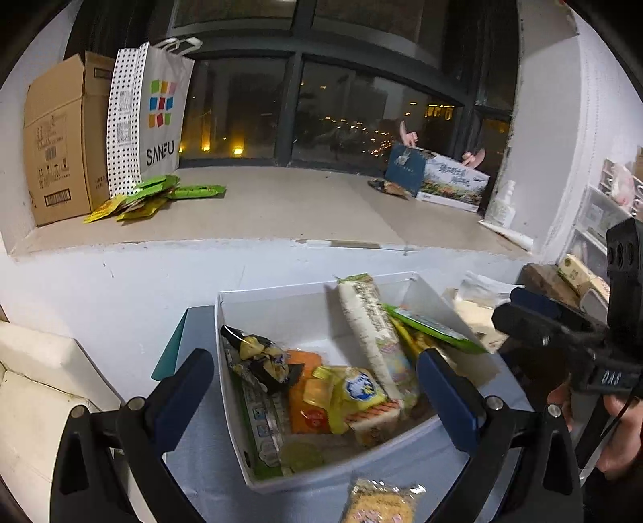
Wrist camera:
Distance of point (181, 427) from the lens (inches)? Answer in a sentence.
Point (181, 427) sits 2.8 in from the camera.
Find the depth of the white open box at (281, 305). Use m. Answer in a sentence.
The white open box at (281, 305) lies at roughly 0.303 m from the camera.
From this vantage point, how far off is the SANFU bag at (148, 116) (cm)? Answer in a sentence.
Looking through the camera, the SANFU bag at (148, 116) is about 40.9 cm away.
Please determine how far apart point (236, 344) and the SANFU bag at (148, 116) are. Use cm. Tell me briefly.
Straight-line distance, point (236, 344) to the SANFU bag at (148, 116): 60.5 cm.
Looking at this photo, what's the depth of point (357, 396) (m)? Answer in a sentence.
From the lens, point (357, 396) is about 0.249 m away.
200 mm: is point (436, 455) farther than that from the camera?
Yes
